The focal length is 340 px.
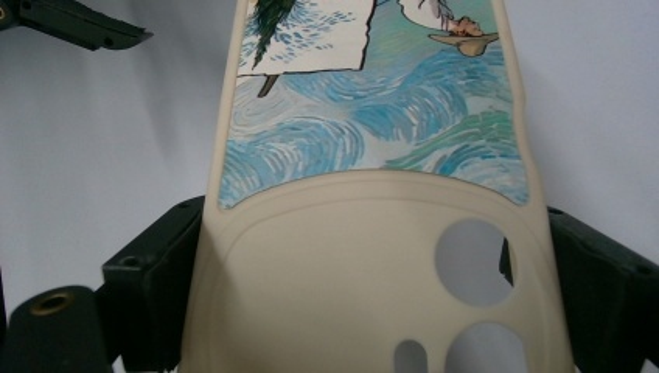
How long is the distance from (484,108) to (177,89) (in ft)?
0.621

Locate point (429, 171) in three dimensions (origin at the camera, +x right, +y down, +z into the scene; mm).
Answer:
(20, -3, 68)

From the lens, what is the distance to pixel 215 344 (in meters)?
0.065

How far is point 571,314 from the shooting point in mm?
66

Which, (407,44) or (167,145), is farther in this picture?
(167,145)

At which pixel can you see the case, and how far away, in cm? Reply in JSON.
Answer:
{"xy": [366, 233], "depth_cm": 6.5}

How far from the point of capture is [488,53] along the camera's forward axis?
78mm

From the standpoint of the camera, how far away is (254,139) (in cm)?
7.4

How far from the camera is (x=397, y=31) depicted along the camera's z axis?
3.15 inches

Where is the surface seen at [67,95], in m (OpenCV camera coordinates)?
(-0.172, -0.060, 0.221)

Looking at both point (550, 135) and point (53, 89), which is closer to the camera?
point (550, 135)

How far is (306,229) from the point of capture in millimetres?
66

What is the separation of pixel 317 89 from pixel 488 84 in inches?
1.50

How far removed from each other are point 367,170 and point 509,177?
29 millimetres

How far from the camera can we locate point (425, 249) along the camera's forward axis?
64 millimetres

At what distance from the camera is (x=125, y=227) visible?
182mm

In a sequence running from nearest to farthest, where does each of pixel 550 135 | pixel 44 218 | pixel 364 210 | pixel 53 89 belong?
1. pixel 364 210
2. pixel 550 135
3. pixel 44 218
4. pixel 53 89
